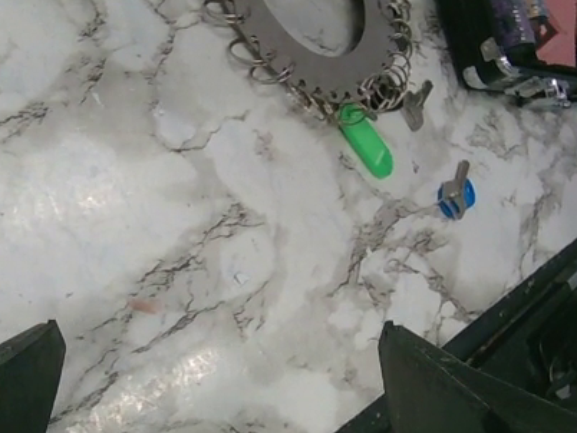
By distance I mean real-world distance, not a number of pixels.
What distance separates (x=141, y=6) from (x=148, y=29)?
0.035 feet

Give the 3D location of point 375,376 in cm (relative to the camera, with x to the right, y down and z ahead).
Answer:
(4.5, 8.4, 29.3)

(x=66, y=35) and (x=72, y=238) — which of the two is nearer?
(x=72, y=238)

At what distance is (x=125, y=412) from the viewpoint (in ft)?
0.636

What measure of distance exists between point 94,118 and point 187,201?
50 mm

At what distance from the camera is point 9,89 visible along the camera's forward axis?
19.5cm

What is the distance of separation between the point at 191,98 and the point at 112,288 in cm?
9.6

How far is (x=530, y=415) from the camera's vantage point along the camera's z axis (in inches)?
3.44

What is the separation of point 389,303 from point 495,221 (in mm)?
155

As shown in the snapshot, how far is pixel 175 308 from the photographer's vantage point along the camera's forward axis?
220 millimetres

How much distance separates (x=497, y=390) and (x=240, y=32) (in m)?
0.226

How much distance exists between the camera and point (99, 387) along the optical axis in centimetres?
18.9

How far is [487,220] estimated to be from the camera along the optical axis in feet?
1.382

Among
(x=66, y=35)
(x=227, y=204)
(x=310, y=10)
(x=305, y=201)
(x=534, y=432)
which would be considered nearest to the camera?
(x=534, y=432)

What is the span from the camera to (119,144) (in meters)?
0.221

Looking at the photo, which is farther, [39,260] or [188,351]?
[188,351]

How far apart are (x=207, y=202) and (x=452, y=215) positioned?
0.200 metres

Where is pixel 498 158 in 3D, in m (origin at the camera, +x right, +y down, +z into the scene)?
(0.164, -0.044, 0.459)

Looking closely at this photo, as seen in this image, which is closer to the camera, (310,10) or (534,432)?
(534,432)

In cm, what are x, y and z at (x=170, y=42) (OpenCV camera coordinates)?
(-5.3, -7.7, 25.3)

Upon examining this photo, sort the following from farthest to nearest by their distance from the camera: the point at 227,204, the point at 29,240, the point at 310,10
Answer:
the point at 310,10 → the point at 227,204 → the point at 29,240

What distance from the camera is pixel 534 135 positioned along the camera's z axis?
0.522 meters

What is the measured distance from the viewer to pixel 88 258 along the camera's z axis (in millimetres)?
200
